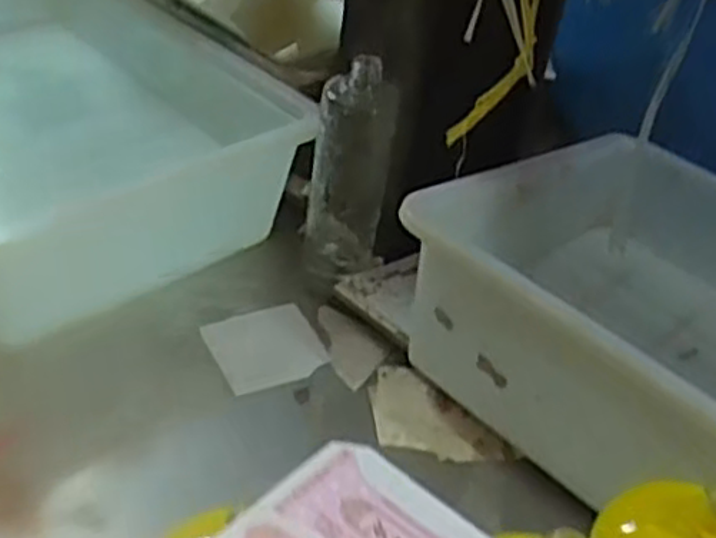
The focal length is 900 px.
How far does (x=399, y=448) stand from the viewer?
771mm

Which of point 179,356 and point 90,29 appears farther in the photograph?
point 90,29

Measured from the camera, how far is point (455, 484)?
29.44 inches

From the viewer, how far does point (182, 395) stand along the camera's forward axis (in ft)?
2.54

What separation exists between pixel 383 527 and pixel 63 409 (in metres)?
0.40

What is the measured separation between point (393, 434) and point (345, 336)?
0.12m

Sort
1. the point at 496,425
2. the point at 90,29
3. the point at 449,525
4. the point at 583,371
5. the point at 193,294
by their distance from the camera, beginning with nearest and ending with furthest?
the point at 449,525 < the point at 583,371 < the point at 496,425 < the point at 193,294 < the point at 90,29

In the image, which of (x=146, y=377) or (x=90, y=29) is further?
(x=90, y=29)

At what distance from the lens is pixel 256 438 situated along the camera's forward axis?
74.9 cm

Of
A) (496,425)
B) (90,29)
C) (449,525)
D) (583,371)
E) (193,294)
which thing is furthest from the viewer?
(90,29)

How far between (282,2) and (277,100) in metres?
0.25

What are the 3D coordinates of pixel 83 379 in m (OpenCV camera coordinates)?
(-0.235, 0.095, 0.762)

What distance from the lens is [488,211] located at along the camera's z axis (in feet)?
2.56

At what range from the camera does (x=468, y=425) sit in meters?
0.80

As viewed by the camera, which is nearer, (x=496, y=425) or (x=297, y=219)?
(x=496, y=425)

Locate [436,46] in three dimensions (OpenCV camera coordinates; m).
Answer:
(0.067, -0.189, 0.769)

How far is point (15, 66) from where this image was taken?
1.00 meters

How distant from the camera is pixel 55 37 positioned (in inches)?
40.58

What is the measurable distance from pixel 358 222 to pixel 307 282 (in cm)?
8.9

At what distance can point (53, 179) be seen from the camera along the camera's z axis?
36.05 inches

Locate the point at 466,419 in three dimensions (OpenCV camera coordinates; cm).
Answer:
(9.6, 13.3, 79.9)

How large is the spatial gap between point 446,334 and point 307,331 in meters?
0.17

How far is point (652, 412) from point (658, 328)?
0.840ft
